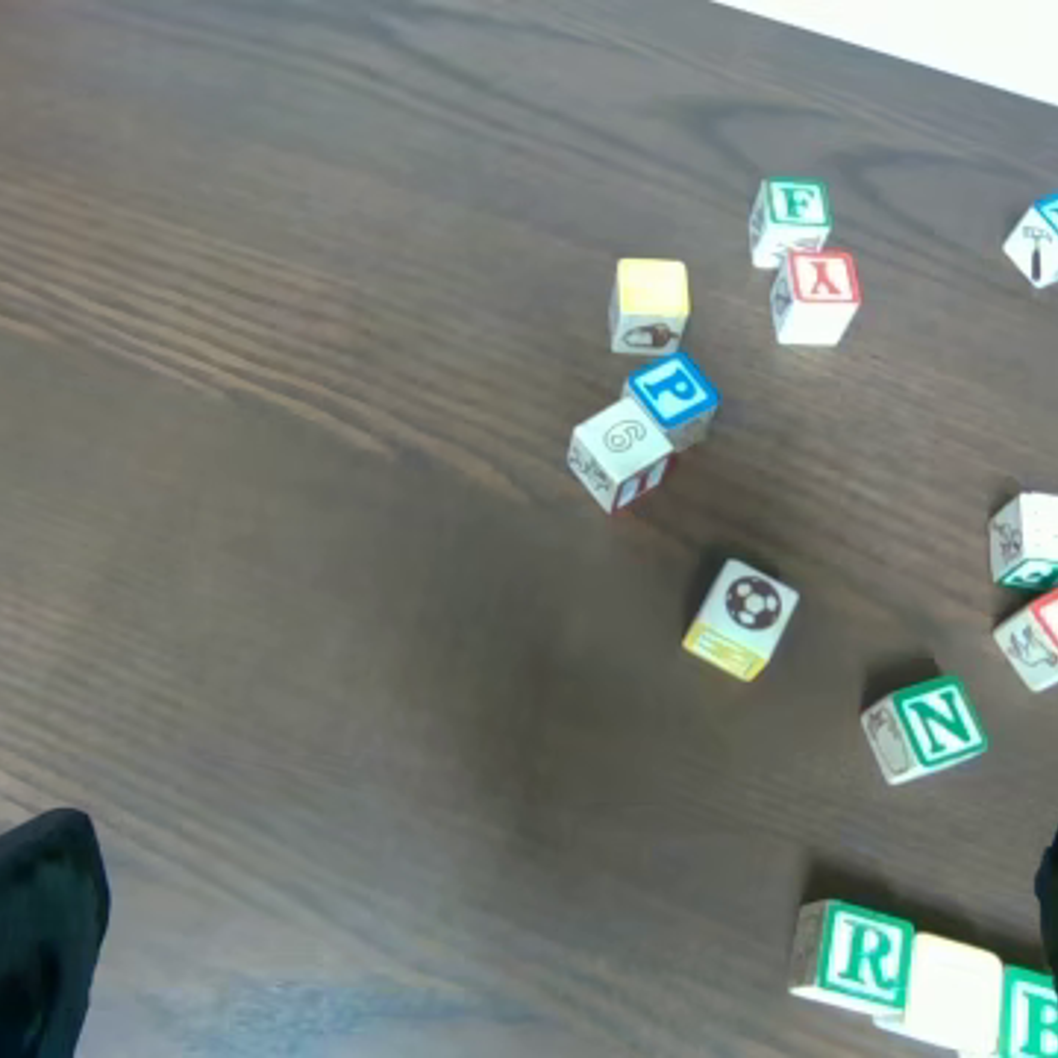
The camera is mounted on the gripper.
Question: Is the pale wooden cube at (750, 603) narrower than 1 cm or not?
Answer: no

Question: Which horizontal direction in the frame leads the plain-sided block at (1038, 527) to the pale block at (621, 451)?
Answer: left

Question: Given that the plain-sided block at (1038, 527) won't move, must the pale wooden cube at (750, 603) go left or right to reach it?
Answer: right

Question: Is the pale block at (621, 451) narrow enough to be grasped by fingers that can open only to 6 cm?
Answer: yes

